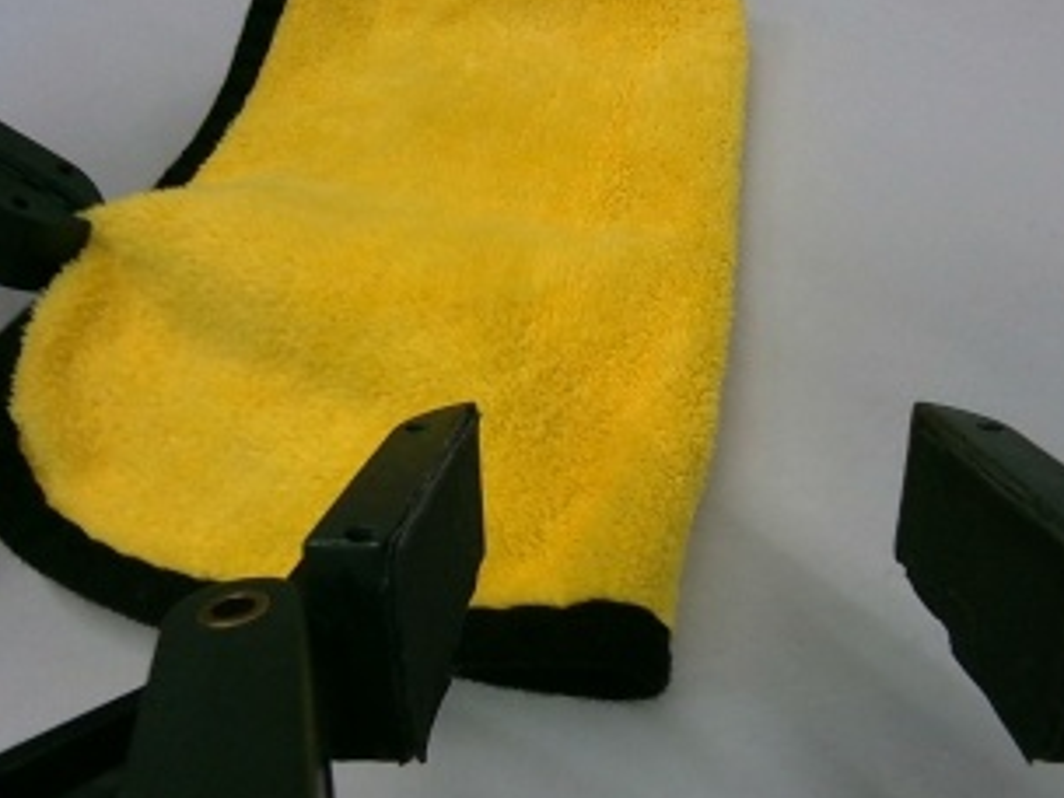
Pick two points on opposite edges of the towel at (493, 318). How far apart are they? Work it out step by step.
Real size ≈ 14.4 cm
Edges: (76, 260), (727, 351)
Apparent size = √((727 − 76)² + (351 − 260)²) = 657 px
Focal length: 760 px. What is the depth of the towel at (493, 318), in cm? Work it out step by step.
Distance from the camera = focal length × real size / apparent size = 760 × 14.4 / 657 = 16.7 cm
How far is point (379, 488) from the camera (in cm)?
7.5
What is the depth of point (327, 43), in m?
0.227
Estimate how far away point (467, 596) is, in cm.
8.8
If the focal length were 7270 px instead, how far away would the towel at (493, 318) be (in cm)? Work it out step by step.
Distance from the camera = focal length × real size / apparent size = 7270 × 14.4 / 657 = 159.3 cm
